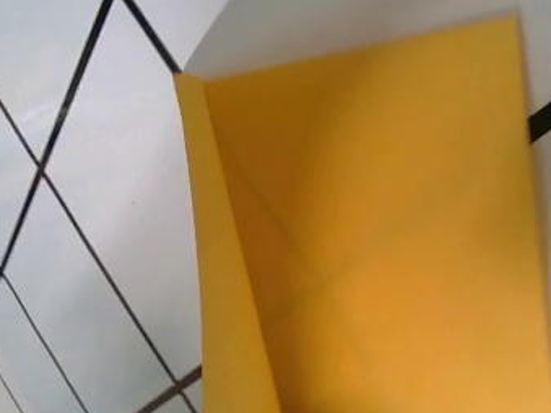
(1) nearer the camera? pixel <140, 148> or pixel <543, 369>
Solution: Pixel <543, 369>.
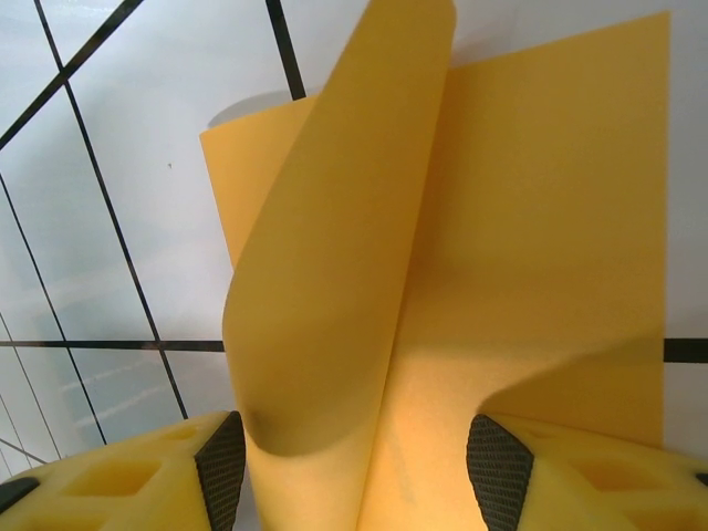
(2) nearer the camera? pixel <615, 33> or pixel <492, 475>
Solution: Pixel <615, 33>.
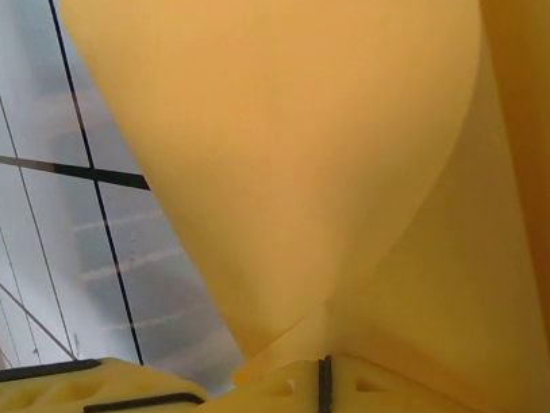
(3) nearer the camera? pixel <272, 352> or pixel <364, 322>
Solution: Pixel <364, 322>.
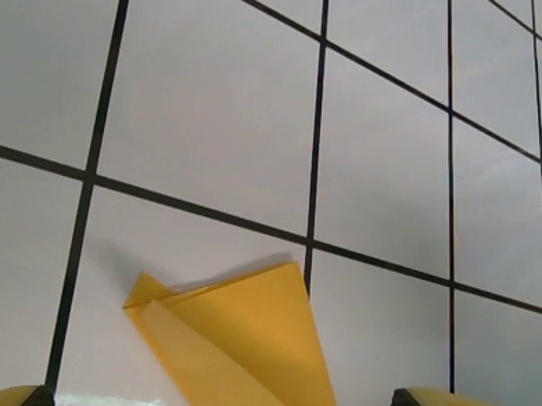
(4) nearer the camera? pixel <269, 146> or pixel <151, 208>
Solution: Pixel <151, 208>.
